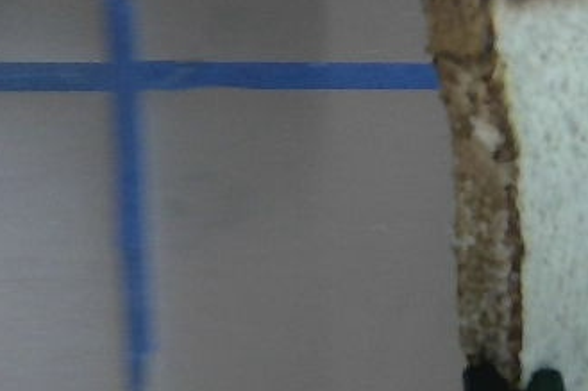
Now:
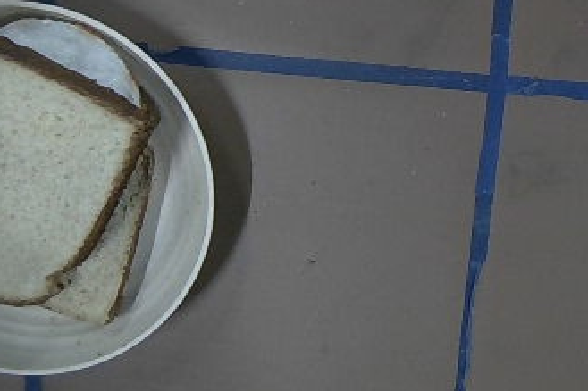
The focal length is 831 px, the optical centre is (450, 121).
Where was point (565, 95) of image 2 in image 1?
[235, 84]
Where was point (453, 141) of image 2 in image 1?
[61, 175]
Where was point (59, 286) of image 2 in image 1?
out of view
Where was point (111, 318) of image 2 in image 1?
out of view
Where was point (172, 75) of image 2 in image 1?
out of view
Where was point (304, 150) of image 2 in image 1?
out of view
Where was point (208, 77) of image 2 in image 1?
out of view
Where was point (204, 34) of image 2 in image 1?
out of view
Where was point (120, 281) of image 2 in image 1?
out of view
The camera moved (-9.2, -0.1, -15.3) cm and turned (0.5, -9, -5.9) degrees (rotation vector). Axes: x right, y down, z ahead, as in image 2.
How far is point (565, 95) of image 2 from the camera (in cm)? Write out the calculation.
Match in image 1: (235, 84)
Lens distortion: small
Without the rotation = (235, 84) rotated by (-0.5, 9, 5.9) degrees = (374, 77)
Shift in x = 374 − 565 = -191 px
Pixels from centre = 374 − 450 = -76 px
Depth = (focal length × move right − pixels from centre × move ahead) / shift = (831 × (-9.2) − (-76) × (-15.3)) / (-191) = (-7645.2 − 1162.8) / (-191) = -8808 / (-191) = 46.1 cm
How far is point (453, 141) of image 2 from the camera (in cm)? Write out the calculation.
Match in image 1: (61, 175)
Lens distortion: small
Without the rotation = (61, 175) rotated by (-0.5, 9, 5.9) degrees = (207, 147)
Shift in x = 207 − 453 = -246 px
Pixels from centre = 207 − 450 = -243 px
Depth = (focal length × move right − pixels from centre × move ahead) / shift = (831 × (-9.2) − (-243) × (-15.3)) / (-246) = (-7645.2 − 3717.9) / (-246) = -11363.1 / (-246) = 46.2 cm
